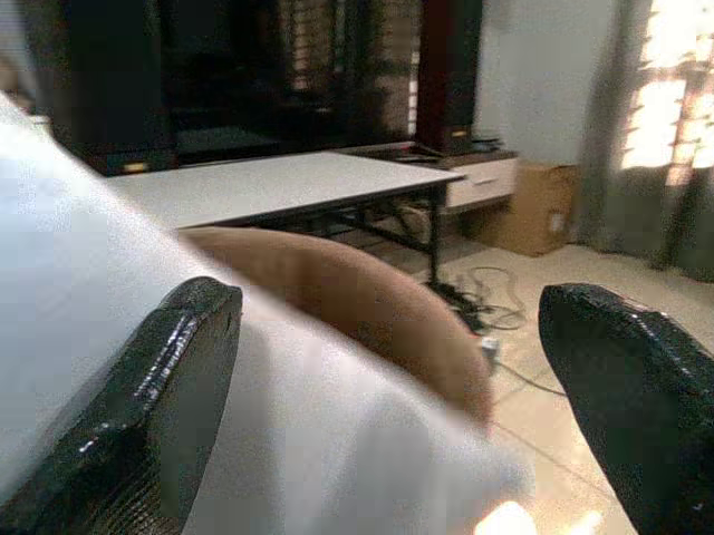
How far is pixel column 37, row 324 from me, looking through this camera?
Pixel column 37, row 324 sits about 89mm away.
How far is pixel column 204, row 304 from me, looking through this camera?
Pixel column 204, row 304 sits about 81mm away.
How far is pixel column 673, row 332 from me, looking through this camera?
Pixel column 673, row 332 sits about 70mm away.
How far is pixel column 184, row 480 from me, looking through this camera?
Pixel column 184, row 480 sits about 71mm away.
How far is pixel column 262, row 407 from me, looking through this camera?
Pixel column 262, row 407 sits about 104mm away.
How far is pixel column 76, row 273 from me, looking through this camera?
Pixel column 76, row 273 sits about 98mm away.
